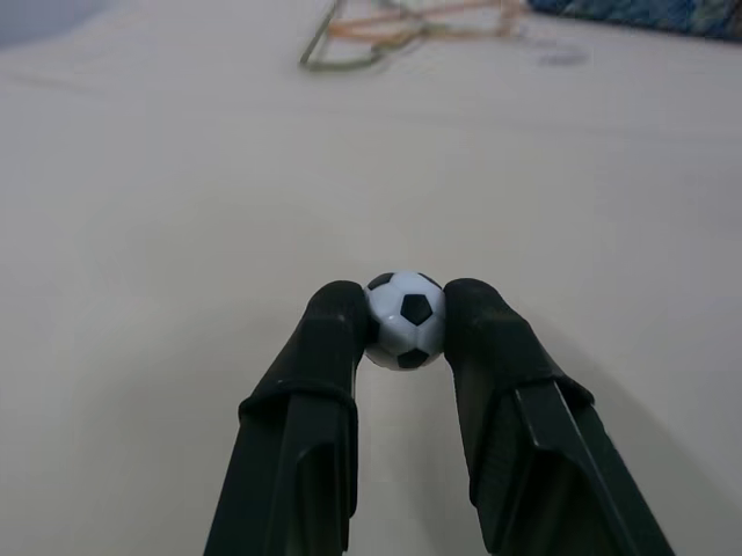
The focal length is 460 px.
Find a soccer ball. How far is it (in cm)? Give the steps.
Location: (406, 300)
Edges: (404, 271), (406, 369)
Size in pixels = sqrt((406 - 404)^2 + (369 - 271)^2) = 98 px
Real size ≈ 2.0 cm
Depth = focal length * real size / size in pixels = 460 * 2.0 / 98 = 9.4 cm
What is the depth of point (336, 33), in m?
0.37
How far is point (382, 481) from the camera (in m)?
0.09
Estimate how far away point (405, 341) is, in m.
0.09
